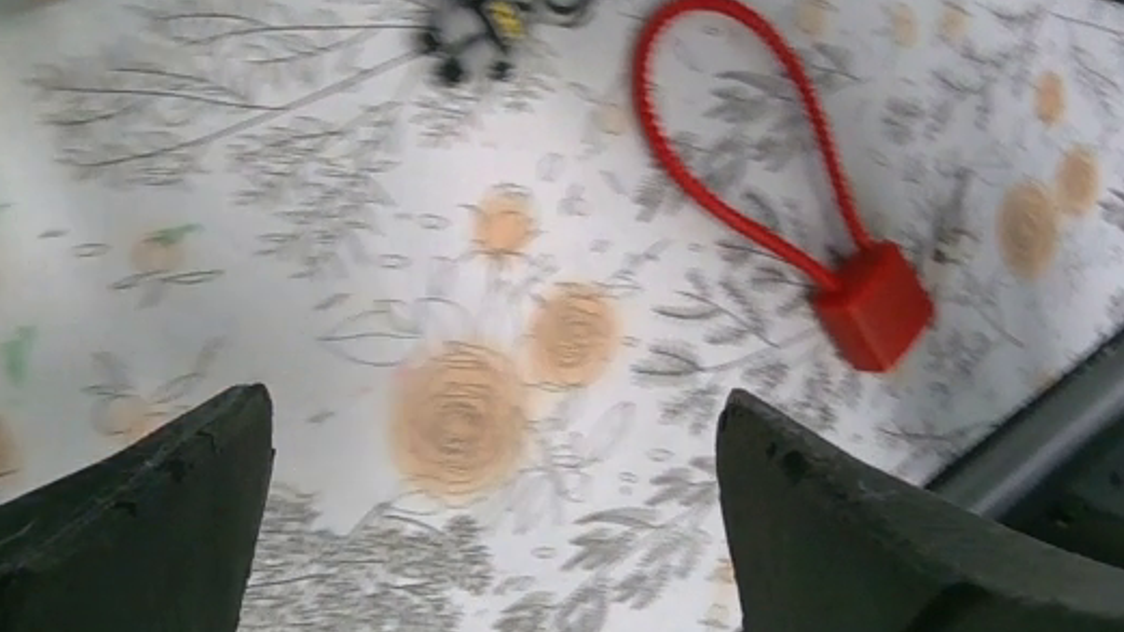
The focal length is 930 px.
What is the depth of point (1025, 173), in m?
0.369
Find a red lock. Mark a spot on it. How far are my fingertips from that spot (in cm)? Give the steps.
Where the fingertips would meet: at (484, 409), depth ~ 14.9 cm
Red lock: at (872, 303), depth ~ 30.1 cm
Ahead = object depth - fingertip depth = 30.1 - 14.9 = 15.2 cm
Right of the fingertips ~ 12.4 cm
Down from the fingertips ~ -1.5 cm
Total distance = sqrt(ahead**2 + right**2 + down**2) = sqrt(15.2**2 + 12.4**2 + (-1.5)**2) = 19.7 cm
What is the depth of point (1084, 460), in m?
0.381
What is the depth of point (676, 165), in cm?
27.5
